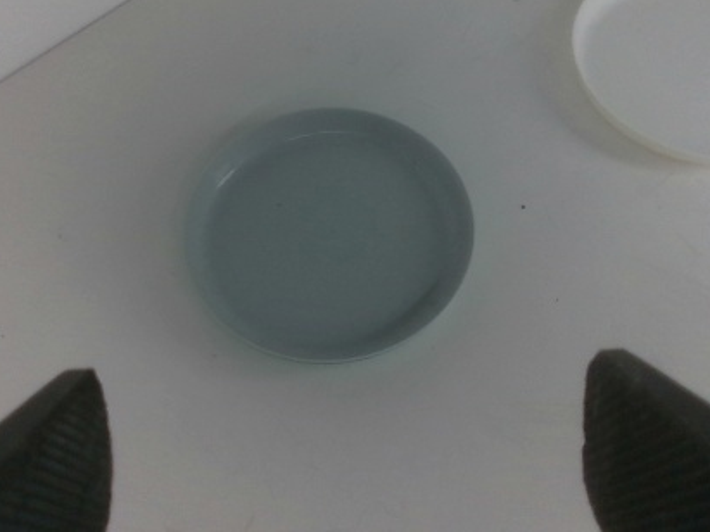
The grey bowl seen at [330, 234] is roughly 19 centimeters across.
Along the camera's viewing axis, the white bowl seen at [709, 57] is 59 centimeters out.
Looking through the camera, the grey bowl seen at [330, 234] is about 53 centimeters away.
